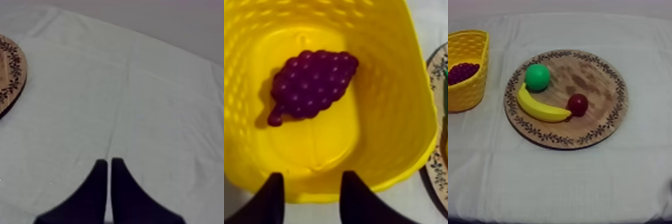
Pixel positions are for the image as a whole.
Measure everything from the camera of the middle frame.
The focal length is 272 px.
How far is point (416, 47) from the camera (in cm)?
23.9
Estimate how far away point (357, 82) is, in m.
0.337
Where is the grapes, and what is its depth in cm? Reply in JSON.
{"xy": [312, 84], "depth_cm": 27.9}
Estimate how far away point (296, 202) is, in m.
0.195
